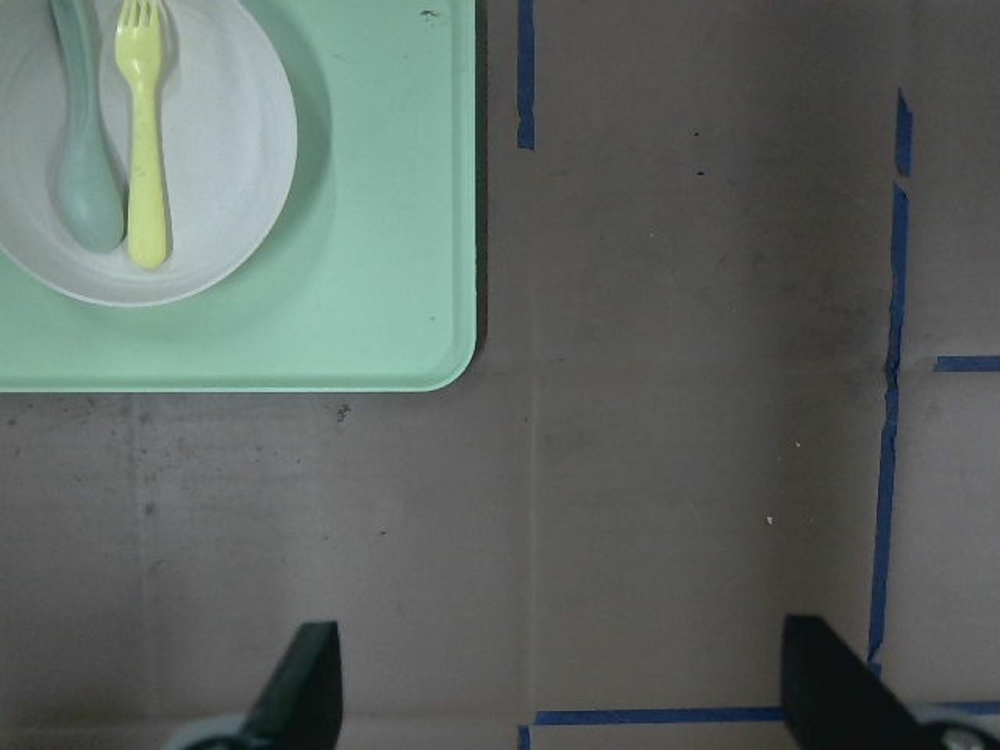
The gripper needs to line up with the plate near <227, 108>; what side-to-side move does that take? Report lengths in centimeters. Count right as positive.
-17.9
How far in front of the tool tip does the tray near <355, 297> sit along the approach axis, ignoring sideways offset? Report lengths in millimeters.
297
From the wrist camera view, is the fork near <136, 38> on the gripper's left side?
Yep
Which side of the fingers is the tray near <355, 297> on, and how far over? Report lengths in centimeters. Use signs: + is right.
-10.5
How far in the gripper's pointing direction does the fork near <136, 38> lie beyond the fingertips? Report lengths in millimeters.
278
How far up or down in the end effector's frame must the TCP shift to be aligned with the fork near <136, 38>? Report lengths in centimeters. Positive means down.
-22.8
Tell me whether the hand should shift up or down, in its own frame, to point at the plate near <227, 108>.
up
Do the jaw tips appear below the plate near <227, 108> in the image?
Yep
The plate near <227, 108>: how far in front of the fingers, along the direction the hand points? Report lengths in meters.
0.293
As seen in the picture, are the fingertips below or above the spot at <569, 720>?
Above
